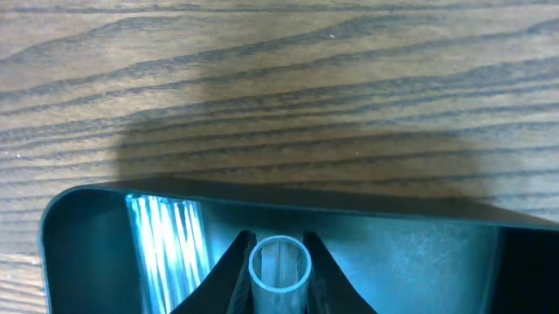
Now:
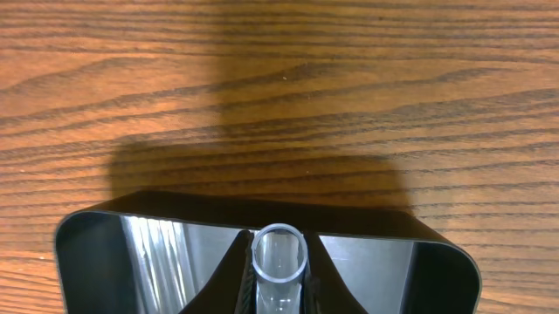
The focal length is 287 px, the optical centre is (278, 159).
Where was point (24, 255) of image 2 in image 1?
[13, 259]
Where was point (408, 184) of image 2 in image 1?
[486, 168]
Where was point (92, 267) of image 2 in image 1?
[88, 268]
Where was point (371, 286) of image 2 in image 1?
[441, 302]
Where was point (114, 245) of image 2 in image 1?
[118, 242]
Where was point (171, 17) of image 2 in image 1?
out of view
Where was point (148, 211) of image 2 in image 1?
[161, 190]
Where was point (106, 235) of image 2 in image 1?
[108, 228]
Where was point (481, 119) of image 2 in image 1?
out of view
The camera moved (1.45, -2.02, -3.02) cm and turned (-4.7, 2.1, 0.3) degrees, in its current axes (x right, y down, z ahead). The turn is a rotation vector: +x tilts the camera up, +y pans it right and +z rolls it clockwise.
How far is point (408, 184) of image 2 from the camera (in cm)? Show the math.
In image 1: (486, 168)
Lens distortion: small
Corrected for the turn = (486, 168) rotated by (4.7, -2.1, -0.3) degrees = (471, 143)
Shift in x = 471 - 408 = 63 px
Pixels from centre = 471 - 278 = 193 px
Depth = (focal length × move right - pixels from centre × move ahead) / shift = (287 × 1.45 - 193 × (-3.02)) / 63 = (416.15 - (-582.86)) / 63 = 999.01 / 63 = 15.9 cm
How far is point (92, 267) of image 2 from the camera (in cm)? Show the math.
In image 1: (88, 268)
Lens distortion: small
Corrected for the turn = (88, 268) rotated by (4.7, -2.1, -0.3) degrees = (79, 245)
Shift in y = 245 - 267 = -22 px
Pixels from centre = 245 - 159 = 86 px
Depth = (focal length × move down - pixels from centre × move ahead) / shift = (287 × (-2.02) - 86 × (-3.02)) / (-22) = (-579.74 - (-259.72)) / (-22) = -320.02 / (-22) = 14.5 cm
